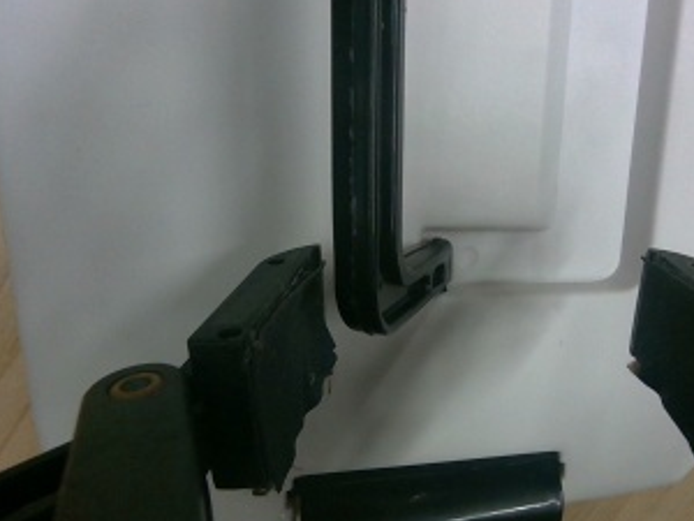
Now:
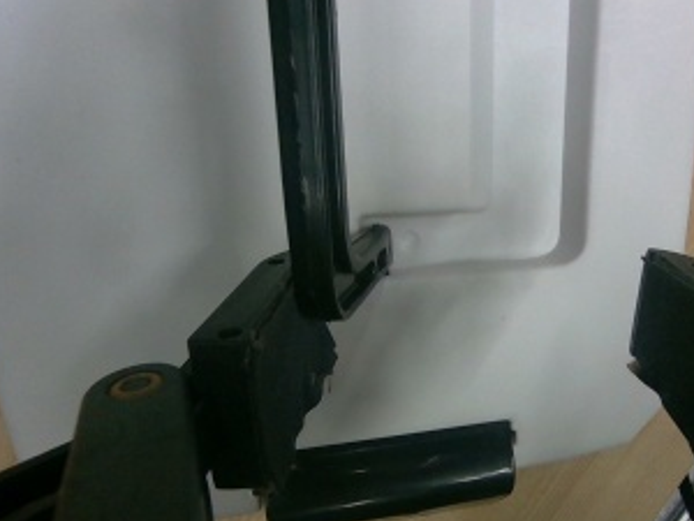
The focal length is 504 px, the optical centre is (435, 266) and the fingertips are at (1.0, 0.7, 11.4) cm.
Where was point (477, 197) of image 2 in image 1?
[542, 215]
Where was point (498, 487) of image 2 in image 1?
out of view
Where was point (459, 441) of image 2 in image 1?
[504, 471]
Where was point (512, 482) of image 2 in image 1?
[559, 518]
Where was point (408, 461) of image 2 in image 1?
[449, 490]
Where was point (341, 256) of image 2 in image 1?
[389, 265]
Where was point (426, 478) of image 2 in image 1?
[469, 508]
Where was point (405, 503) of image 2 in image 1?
out of view
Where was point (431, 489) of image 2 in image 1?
out of view
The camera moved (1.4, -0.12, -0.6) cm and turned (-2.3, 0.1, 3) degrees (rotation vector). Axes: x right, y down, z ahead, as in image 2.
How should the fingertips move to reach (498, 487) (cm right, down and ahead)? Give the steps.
Same point in image 1: out of view, so can't triangulate
Estimated depth ≈ 13.6 cm
Right of the camera = (x - centre x) × depth / focal length = (498 - 435) × 13.6 / 504 = 1.7 cm
Down from the camera = (y - centre y) × depth / focal length = (487 - 266) × 13.6 / 504 = 6.0 cm
From the fingertips = (right, down, depth) - fingertips = (1.7, 6.0, 13.6) - (1.0, 0.7, 11.4) = (0.7, 5.3, 2.2) cm
Between the fingers? no
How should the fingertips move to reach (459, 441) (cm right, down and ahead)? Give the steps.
Same point in image 1: (504, 471)
Lens distortion: small
With the camera's turn undone = (504, 471) rotated by (2.3, -0.1, -3) degrees = (512, 444)
Shift in x = 512 - 459 = 53 px
Pixels from centre = 512 - 435 = 77 px
Depth = (focal length × move right - pixels from centre × move ahead) / shift = (504 × 1.4 - 77 × (-0.6)) / 53 = (705.6 - (-46.2)) / 53 = 751.8 / 53 = 14.2 cm
Right of the camera = (x - centre x) × depth / focal length = (459 - 435) × 14.2 / 504 = 0.7 cm
Down from the camera = (y - centre y) × depth / focal length = (441 - 266) × 14.2 / 504 = 4.9 cm
From the fingertips = (right, down, depth) - fingertips = (0.7, 4.9, 14.2) - (1.0, 0.7, 11.4) = (-0.3, 4.2, 2.8) cm
Between the fingers? no
